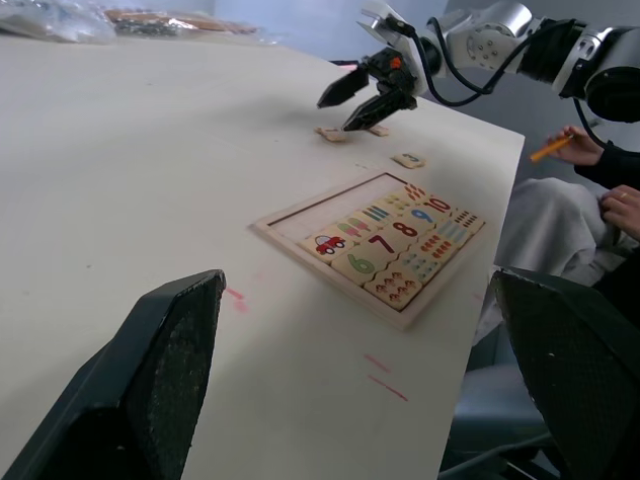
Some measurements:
The front-to-back separation from the spot at pixel x=329, y=140 back to the spot at pixel x=220, y=33 is 29.3 centimeters.
The distance from the spot at pixel x=388, y=407 to the spot at pixel x=24, y=27 is 61.6 centimeters.
From the lens, the spot at pixel x=286, y=134 is about 45.7 centimeters away.
Looking through the camera, the spot at pixel x=24, y=27 is about 50.2 centimeters away.
A straight line from the spot at pixel x=220, y=33 to the spot at pixel x=563, y=47 would be 60.5 centimeters long.
In terms of distance to the camera, between the spot at pixel x=563, y=47 and the spot at pixel x=388, y=407 the larger belongs to the spot at pixel x=563, y=47.
Measured from the camera, the spot at pixel x=140, y=320 is 6.9 centimeters away.
